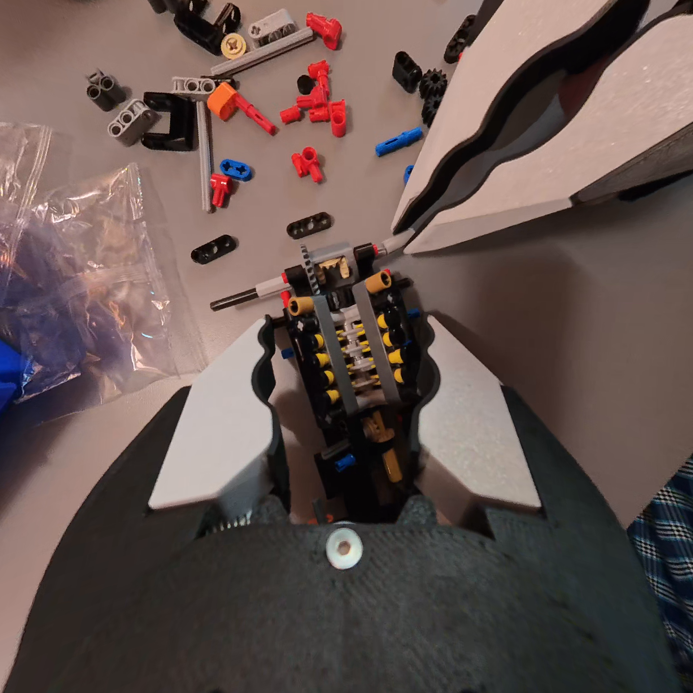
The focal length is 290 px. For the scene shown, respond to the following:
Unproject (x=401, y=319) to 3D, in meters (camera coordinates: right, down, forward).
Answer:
(0.023, -0.011, 0.123)

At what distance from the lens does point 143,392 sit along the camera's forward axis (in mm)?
154

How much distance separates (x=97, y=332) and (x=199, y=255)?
6.4 cm

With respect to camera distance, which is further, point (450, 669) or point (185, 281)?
point (185, 281)

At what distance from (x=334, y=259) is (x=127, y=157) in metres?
0.129

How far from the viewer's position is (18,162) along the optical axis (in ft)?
0.483

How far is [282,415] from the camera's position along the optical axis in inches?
6.02

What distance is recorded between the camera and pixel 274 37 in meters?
0.148

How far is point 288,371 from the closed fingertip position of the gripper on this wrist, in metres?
0.042

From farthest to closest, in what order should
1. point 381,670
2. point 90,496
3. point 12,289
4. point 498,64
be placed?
point 12,289 → point 498,64 → point 90,496 → point 381,670

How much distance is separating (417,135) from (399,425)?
0.478ft

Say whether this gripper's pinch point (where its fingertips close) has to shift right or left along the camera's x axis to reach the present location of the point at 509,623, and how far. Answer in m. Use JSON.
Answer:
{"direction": "right", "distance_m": 0.023}

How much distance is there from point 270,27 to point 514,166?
0.143 m

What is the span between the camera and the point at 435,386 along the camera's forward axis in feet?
0.295

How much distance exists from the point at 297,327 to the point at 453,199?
10.8 centimetres

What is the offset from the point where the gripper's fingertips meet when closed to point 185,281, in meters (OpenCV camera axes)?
(-0.085, -0.019, 0.002)

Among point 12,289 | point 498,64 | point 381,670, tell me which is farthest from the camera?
point 12,289

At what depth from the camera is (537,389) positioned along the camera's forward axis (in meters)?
0.151

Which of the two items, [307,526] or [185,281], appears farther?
[185,281]

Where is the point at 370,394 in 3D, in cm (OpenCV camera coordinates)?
(1.1, 2.2, 13.1)

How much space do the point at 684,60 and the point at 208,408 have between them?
14.7 cm

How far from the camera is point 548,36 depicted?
82mm

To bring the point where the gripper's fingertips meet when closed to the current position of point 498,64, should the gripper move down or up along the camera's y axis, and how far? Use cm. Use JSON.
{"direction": "up", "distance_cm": 7.2}

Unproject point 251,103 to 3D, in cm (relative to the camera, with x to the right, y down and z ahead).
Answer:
(-5.0, -12.6, 15.1)

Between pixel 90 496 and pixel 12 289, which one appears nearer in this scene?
pixel 90 496

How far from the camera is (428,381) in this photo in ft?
0.325

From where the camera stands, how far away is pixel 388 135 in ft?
0.495
